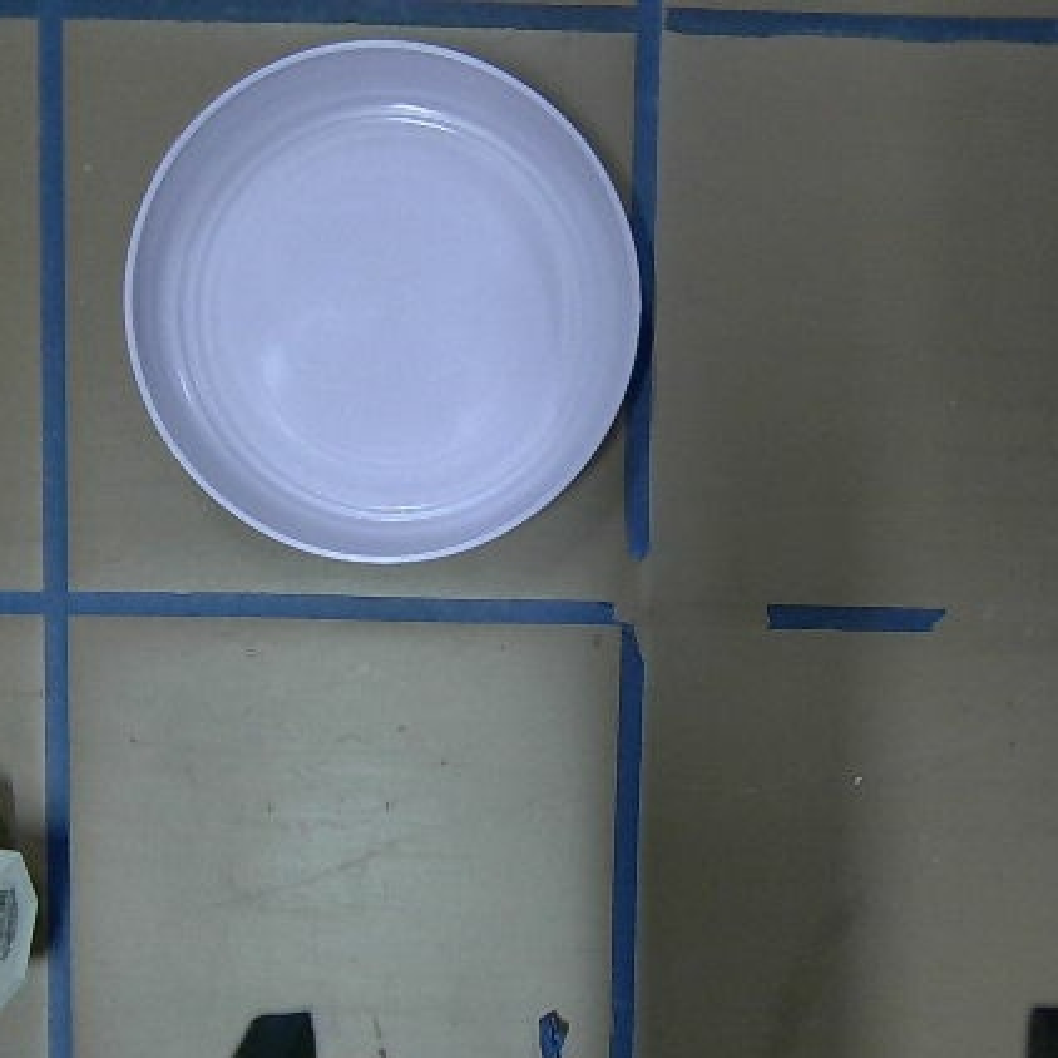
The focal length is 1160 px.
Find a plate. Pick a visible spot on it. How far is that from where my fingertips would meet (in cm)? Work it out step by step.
Where the fingertips would meet: pixel (678, 1023), depth ≈ 16.0 cm
Plate: pixel (384, 302), depth ≈ 47.2 cm
Ahead = object depth − fingertip depth = 47.2 − 16.0 = 31.2 cm
Right of the fingertips ≈ -9.5 cm
Down from the fingertips ≈ -18.1 cm
Distance = √(ahead² + right² + down²) = √(31.2² + (-9.5)² + (-18.1)²) = 37.3 cm
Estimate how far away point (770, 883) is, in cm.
49.6
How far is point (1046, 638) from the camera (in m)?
0.49
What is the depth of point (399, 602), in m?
0.49
